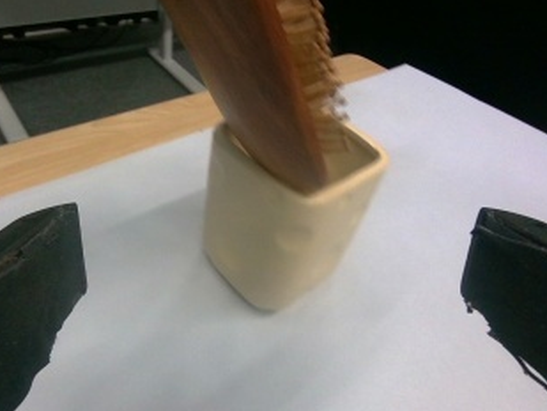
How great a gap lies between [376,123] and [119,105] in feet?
4.089

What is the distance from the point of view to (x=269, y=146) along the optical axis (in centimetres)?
17.1

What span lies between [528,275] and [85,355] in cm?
22.8

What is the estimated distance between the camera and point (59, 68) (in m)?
1.558

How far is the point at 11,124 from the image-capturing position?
1.228 meters

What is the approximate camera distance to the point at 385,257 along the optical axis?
0.325 meters

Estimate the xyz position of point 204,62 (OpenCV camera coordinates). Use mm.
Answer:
(-29, -59, 157)

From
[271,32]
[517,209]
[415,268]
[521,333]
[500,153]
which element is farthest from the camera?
[500,153]

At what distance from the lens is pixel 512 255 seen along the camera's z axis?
0.257 feet

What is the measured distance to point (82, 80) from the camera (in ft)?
5.004

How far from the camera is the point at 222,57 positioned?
0.473ft

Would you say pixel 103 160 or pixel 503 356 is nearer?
pixel 503 356

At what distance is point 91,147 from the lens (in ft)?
1.211

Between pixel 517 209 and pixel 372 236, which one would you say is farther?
pixel 517 209

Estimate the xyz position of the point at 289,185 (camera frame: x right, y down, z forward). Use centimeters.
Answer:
(0.7, -1.0, 19.1)

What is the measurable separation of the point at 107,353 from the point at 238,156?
0.143 m

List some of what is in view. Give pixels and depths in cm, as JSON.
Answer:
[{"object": "cup", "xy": [285, 227], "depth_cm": 20.2}, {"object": "brush", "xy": [264, 73], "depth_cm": 13.5}]

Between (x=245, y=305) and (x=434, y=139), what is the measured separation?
33.0 cm
